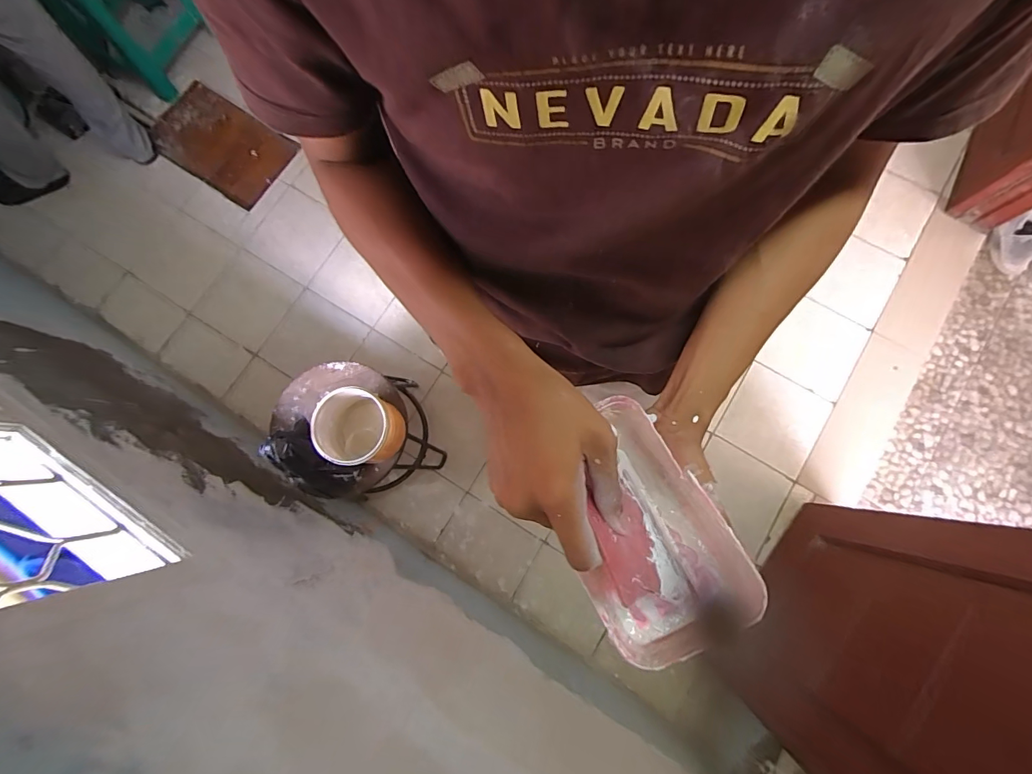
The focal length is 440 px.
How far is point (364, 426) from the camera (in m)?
0.876
